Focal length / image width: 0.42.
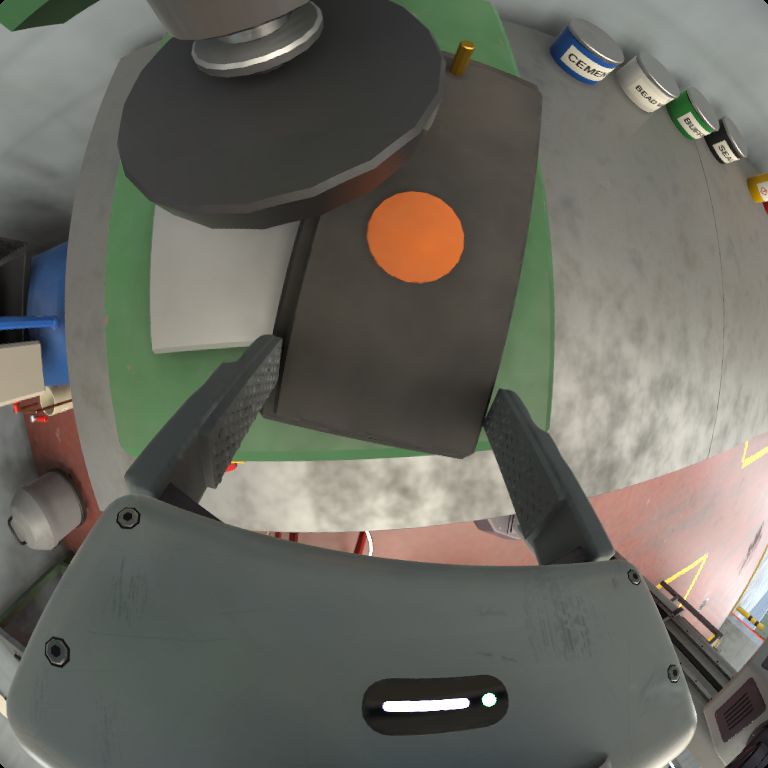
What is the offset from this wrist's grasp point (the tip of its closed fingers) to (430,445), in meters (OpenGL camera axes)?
(0.020, -0.029, -0.005)

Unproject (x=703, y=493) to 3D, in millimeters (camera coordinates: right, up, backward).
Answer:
(2416, -828, -1508)

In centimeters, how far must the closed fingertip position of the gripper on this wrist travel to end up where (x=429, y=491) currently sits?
22.2

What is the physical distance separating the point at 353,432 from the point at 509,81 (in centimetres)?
21.6

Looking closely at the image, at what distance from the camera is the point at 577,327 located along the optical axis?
1.032 feet

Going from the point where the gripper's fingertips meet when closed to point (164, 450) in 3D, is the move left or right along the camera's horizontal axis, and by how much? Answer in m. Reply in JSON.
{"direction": "left", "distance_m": 0.054}

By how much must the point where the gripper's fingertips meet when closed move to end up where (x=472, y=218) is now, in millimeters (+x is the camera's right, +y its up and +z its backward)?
(39, 77, 12)

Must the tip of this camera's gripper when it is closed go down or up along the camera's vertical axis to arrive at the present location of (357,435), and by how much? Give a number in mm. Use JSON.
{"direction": "down", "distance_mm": 25}

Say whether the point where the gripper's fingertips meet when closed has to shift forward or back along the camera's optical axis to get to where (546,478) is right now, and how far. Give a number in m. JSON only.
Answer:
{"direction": "back", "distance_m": 0.052}

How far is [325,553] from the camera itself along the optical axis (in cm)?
4.4

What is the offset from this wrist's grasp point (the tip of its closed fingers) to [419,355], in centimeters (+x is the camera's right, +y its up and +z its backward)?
(1.3, 1.2, 0.3)

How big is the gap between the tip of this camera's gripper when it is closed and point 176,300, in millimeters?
133

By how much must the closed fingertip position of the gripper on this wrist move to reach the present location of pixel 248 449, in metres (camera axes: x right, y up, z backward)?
(-0.090, -0.043, -0.050)

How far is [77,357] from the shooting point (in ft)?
0.90

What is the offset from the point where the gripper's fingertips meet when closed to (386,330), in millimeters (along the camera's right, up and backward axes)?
(-1, 23, 5)

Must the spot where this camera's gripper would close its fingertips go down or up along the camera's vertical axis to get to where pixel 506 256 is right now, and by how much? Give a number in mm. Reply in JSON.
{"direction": "up", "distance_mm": 60}

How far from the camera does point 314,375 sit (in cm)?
14.2

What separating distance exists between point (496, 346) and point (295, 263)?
0.10 meters

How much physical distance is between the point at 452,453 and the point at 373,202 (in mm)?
124

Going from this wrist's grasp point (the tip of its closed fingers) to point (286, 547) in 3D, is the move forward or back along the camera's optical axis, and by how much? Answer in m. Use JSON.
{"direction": "back", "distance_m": 0.103}
